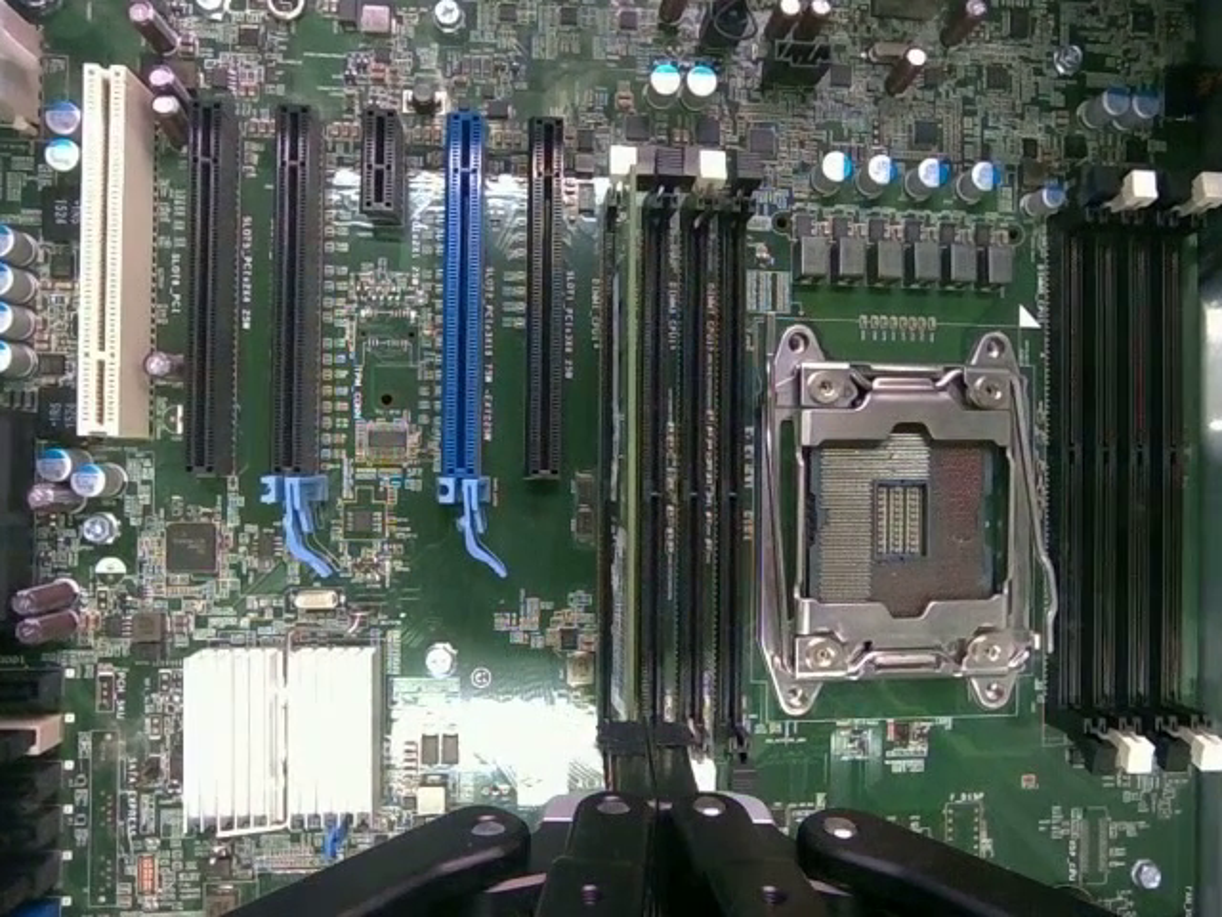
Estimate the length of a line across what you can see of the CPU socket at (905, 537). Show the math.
Physical size: about 8.3 cm
Opposite edges: (902, 365), (908, 677)
Apparent size = sqrt((908 - 902)^2 + (677 - 365)^2) = 312 px
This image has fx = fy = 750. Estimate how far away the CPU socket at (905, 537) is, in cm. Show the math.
Depth = focal length * physical size / apparent size = 750 * 8.3 / 312 = 20.0 cm
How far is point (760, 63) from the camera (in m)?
0.20
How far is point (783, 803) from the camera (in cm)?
20.0
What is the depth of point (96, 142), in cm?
17.3
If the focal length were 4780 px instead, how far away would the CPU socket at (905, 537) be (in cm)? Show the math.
Depth = focal length * physical size / apparent size = 4780 * 8.3 / 312 = 127.2 cm
